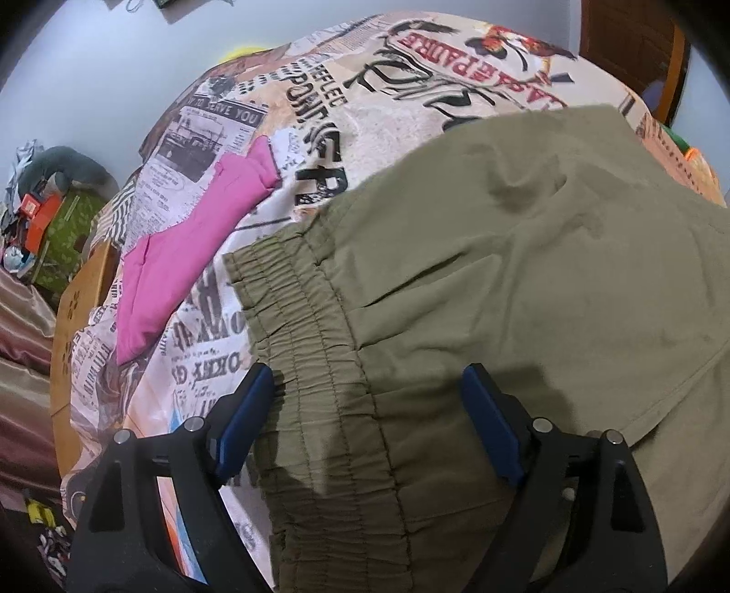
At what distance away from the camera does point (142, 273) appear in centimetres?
25.0

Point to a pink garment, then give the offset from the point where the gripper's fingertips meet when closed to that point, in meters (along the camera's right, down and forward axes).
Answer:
(191, 255), offset (-0.138, -0.066, 0.059)

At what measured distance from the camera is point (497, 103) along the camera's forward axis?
0.611ft

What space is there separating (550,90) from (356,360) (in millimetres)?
340

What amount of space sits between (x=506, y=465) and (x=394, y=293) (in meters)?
0.09

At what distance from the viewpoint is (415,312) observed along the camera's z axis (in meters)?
0.12

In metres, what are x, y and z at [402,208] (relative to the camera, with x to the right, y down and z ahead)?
(0.021, -0.050, 0.156)

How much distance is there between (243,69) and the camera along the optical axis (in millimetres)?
345

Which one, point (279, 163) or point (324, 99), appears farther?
point (324, 99)

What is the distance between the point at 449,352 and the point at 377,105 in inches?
8.51

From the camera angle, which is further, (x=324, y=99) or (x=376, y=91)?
(x=324, y=99)

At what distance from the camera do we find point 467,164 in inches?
6.04

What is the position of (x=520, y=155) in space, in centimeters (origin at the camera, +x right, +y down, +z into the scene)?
(10.0, -9.0, 14.6)

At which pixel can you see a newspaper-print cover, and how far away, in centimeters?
[365,105], 20.8 centimeters

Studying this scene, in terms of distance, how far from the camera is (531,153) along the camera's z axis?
0.477 ft

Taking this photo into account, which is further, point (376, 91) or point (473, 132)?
point (376, 91)

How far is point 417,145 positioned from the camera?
0.19 m

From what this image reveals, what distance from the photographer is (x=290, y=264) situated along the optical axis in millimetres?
151

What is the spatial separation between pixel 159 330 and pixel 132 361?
0.07m
